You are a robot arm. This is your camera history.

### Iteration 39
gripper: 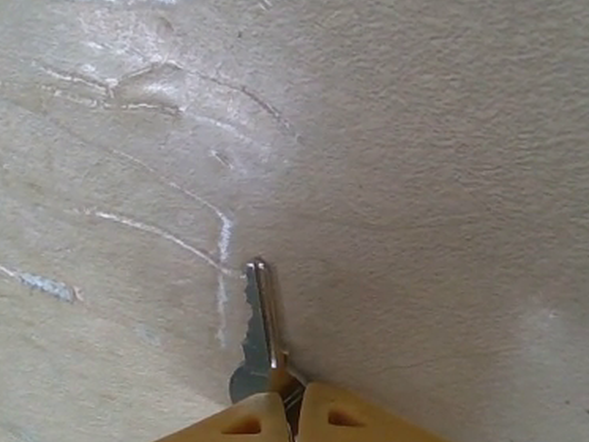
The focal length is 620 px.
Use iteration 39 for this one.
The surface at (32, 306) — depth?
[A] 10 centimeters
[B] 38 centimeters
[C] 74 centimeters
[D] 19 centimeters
[A] 10 centimeters
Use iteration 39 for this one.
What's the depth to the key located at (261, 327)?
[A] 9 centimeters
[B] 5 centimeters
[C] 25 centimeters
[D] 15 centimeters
[A] 9 centimeters

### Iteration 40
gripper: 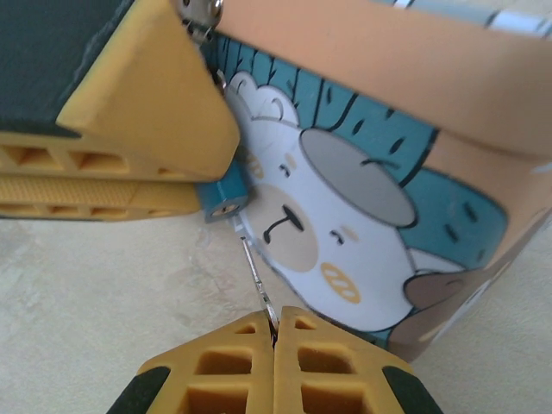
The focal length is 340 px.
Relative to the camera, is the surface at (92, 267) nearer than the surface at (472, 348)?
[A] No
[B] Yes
[A] No
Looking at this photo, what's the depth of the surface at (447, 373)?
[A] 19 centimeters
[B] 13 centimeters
[B] 13 centimeters
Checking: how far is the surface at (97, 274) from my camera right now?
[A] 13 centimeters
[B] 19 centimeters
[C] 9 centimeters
[B] 19 centimeters
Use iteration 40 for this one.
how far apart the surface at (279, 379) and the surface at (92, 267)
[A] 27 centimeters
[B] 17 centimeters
[B] 17 centimeters
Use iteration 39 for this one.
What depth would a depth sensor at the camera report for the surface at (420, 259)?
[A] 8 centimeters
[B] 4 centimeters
[A] 8 centimeters

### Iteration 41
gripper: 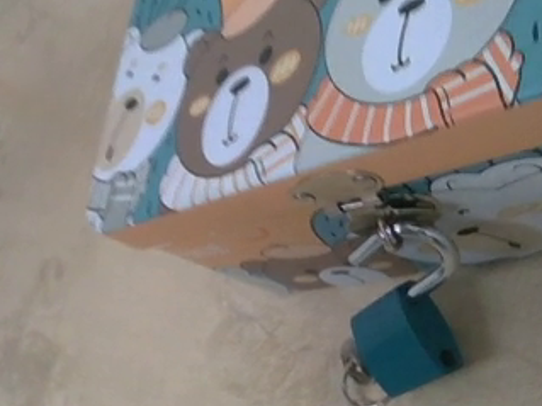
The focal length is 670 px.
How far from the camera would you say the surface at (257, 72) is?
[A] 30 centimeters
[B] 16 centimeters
[B] 16 centimeters
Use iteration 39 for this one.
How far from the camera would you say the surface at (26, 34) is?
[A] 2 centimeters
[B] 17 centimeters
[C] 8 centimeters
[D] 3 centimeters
[C] 8 centimeters
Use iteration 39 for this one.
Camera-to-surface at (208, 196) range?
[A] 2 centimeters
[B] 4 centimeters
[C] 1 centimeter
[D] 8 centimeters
[D] 8 centimeters
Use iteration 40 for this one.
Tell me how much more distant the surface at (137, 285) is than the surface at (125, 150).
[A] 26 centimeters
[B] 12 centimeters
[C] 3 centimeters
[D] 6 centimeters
[B] 12 centimeters
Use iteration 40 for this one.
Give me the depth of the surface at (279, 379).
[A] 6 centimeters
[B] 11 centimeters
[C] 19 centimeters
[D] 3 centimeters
[A] 6 centimeters
